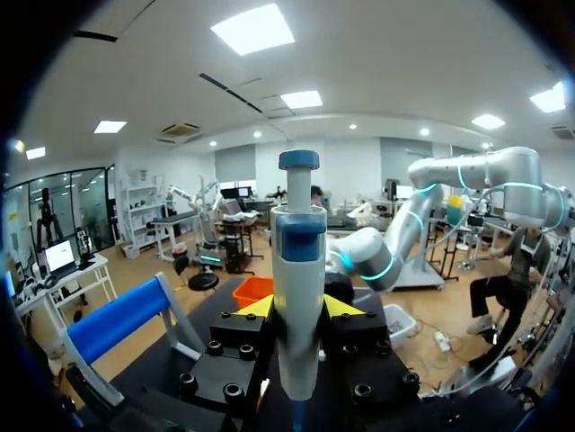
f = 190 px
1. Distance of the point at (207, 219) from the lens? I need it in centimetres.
I'd say 275.8cm.
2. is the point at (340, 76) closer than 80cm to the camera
nope
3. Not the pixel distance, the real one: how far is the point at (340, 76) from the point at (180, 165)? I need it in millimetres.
roughly 4818mm
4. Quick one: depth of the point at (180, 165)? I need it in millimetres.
It's roughly 4622mm from the lens.
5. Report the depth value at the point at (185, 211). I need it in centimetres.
The depth is 491.5cm.
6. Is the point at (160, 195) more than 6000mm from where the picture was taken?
nope
